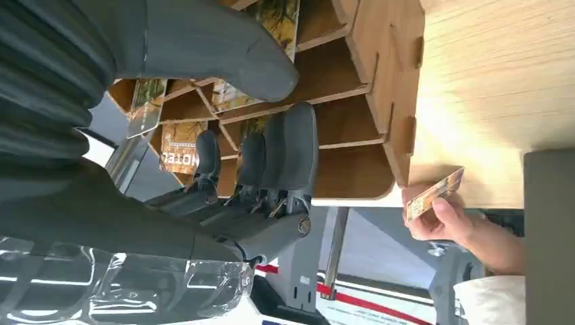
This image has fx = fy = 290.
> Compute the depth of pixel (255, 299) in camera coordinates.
121 centimetres.
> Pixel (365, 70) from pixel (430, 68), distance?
15 centimetres.
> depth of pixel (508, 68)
22 centimetres.
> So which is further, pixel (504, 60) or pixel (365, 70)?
Pixel (504, 60).
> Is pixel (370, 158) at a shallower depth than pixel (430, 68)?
Yes.
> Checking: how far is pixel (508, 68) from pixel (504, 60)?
1 centimetre.
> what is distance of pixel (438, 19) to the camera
20 centimetres.
